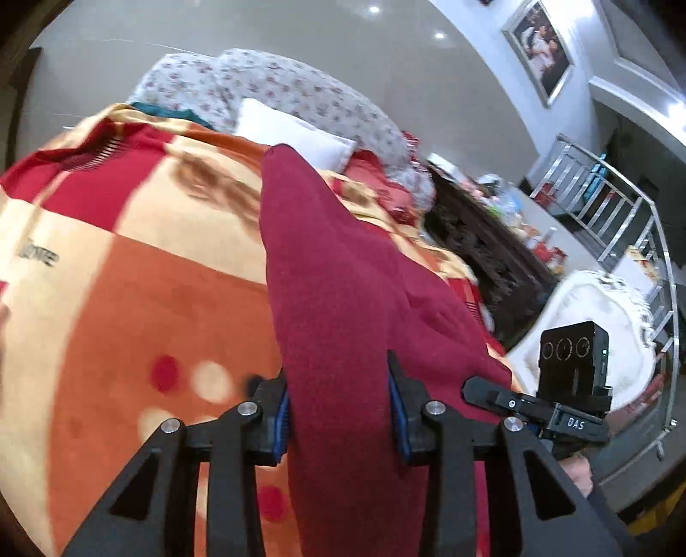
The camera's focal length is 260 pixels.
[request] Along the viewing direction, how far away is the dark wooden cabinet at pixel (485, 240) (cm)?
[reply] around 113.2 centimeters
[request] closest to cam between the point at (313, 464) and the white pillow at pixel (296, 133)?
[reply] the point at (313, 464)
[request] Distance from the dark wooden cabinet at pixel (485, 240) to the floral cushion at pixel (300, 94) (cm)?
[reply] around 103.0 centimeters
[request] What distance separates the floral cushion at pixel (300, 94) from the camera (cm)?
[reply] around 71.7 centimeters
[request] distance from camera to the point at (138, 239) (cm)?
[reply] around 19.6 centimeters
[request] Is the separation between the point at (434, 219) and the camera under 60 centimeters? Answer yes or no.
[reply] no
